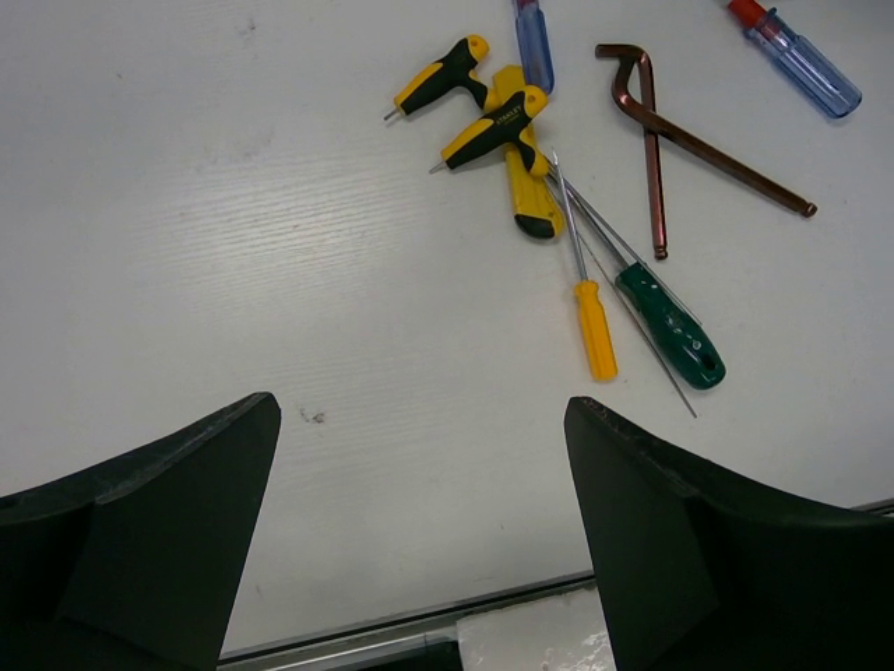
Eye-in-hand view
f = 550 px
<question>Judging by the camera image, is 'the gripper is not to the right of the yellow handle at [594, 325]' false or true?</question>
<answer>True.</answer>
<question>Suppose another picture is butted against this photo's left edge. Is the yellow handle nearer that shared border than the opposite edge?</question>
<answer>No.</answer>
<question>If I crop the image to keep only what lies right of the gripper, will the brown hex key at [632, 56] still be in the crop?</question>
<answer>Yes.</answer>
